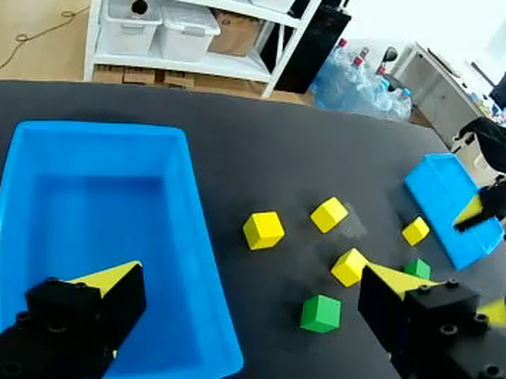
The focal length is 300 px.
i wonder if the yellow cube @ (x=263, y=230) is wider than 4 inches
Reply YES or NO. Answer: NO
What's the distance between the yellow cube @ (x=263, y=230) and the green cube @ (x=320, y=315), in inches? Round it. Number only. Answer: 4
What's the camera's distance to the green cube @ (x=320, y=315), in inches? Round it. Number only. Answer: 10
